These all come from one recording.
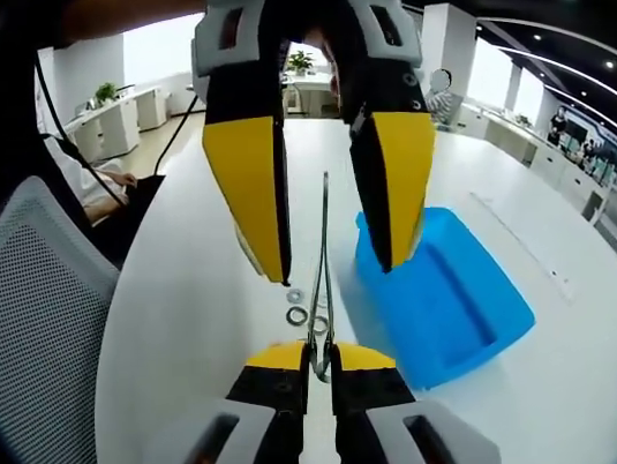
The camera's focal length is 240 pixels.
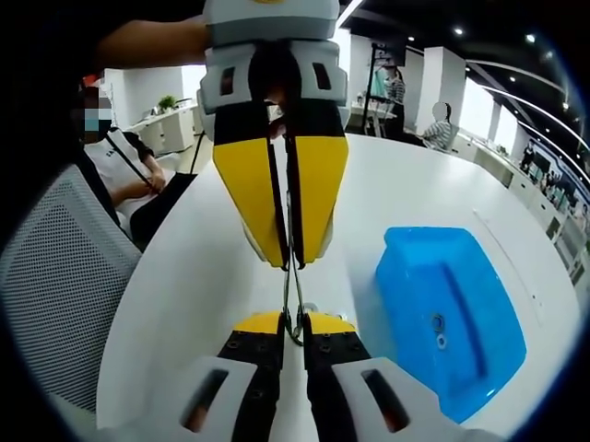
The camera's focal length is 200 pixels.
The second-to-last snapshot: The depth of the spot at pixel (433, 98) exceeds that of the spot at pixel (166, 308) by 63.5 inches.
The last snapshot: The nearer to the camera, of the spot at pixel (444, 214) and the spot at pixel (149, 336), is the spot at pixel (149, 336).
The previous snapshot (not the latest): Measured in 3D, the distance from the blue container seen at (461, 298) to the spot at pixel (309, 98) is 112.8 inches.
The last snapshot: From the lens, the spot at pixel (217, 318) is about 5.5 inches away.
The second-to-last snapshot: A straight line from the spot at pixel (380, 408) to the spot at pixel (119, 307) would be 9.7 inches long.
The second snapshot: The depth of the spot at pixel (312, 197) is 2.6 inches.
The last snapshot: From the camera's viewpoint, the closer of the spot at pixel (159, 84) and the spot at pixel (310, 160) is the spot at pixel (310, 160).
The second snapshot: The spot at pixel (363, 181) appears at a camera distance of 13.2 inches.
